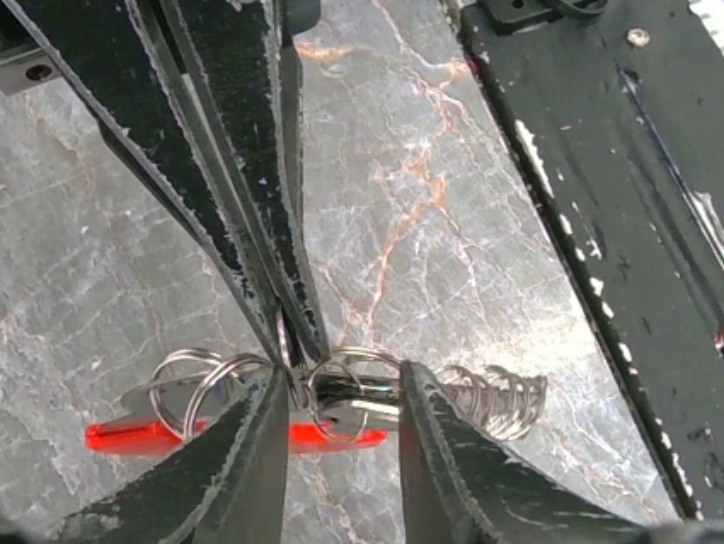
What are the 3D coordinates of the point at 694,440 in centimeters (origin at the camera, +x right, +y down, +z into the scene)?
(14.2, 7.2, 31.4)

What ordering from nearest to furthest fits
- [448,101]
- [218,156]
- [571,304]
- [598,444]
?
[218,156], [598,444], [571,304], [448,101]

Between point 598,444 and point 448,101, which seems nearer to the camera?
point 598,444

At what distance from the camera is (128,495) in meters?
0.084

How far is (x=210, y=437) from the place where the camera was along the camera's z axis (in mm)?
104

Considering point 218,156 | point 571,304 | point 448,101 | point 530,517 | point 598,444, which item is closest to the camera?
point 530,517

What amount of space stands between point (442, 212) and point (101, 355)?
17.9 centimetres

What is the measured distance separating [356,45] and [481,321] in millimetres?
170

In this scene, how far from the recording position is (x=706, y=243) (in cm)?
34.5

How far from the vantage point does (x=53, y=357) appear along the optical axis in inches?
13.88

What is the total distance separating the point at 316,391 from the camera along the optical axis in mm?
158

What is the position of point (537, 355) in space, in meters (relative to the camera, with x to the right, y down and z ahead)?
(0.079, 0.038, 0.333)

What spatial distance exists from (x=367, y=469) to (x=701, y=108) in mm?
240

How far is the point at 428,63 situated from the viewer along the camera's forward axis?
0.396 metres

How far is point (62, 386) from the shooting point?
347 mm

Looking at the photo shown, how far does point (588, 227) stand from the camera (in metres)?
0.354

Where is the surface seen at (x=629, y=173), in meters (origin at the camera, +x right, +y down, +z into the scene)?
(0.130, -0.048, 0.361)

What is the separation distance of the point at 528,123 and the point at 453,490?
318 mm

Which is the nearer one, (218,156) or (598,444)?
(218,156)

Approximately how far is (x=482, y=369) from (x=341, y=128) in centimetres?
14.5

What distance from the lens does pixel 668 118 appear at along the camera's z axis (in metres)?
0.368

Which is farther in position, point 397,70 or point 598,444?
point 397,70

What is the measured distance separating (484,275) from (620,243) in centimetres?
6.6
